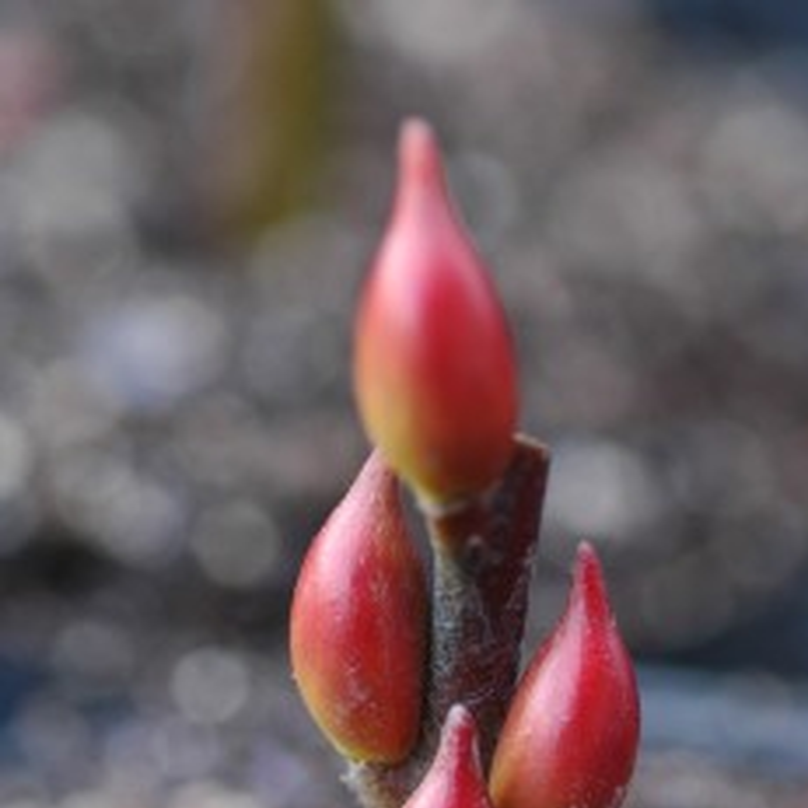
A straight line from the red bud at [435, 341] to the young sprout at [442, 701] would be 0.02 m long.
The camera's distance to the young sprout at [442, 701] comes out to 0.13 m.
